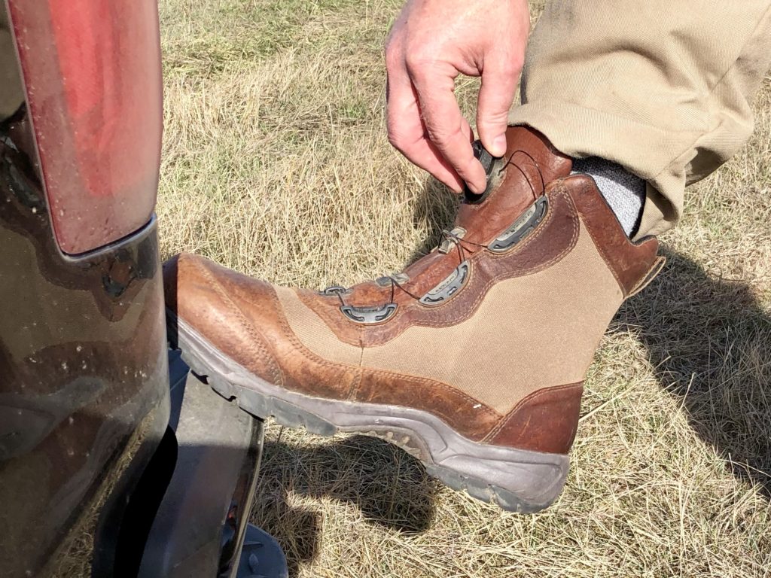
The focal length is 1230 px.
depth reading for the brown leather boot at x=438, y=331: 87 cm.
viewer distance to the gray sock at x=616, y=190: 93 cm.
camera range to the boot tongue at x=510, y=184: 89 cm.
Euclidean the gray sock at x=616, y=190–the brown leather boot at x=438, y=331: 18 cm.
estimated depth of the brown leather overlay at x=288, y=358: 83 cm.
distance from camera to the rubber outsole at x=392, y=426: 87 cm.
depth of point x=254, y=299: 84 cm.
